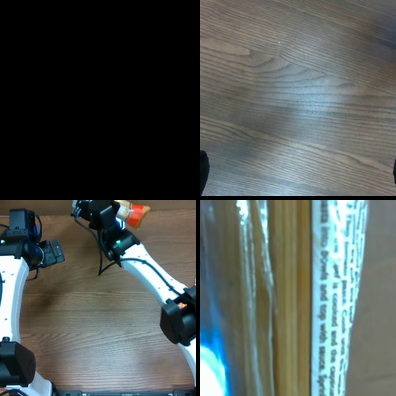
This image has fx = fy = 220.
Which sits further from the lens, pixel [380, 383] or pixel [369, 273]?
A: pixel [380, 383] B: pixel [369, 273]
A
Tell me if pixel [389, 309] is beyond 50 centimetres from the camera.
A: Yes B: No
B
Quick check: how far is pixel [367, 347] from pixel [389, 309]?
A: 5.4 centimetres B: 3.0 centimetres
A
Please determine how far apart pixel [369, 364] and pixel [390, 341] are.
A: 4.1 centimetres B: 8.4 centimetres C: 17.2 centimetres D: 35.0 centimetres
A
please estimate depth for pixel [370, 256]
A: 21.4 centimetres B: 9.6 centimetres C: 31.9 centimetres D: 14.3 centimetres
A
